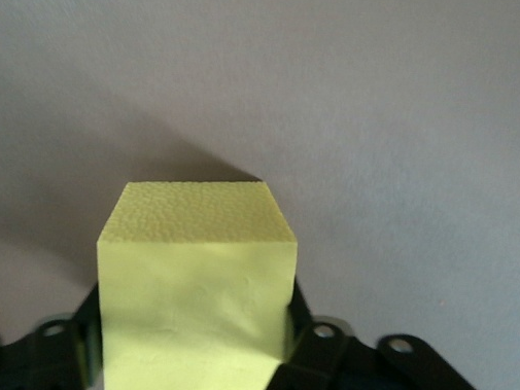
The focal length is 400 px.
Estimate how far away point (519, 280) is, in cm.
20.5
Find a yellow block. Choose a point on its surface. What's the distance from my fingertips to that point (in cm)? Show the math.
Where the fingertips would meet: at (198, 306), depth: about 16.4 cm
Yellow block: at (196, 256), depth: about 12.3 cm
Forward = object depth - fingertip depth = 12.3 - 16.4 = -4.1 cm
Right of the fingertips: about 0.2 cm
Down from the fingertips: about -3.1 cm
Total distance = sqrt(forward^2 + right^2 + down^2) = sqrt((-4.1)^2 + 0.2^2 + (-3.1)^2) = 5.1 cm
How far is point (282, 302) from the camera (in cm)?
12.8
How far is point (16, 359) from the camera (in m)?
0.11
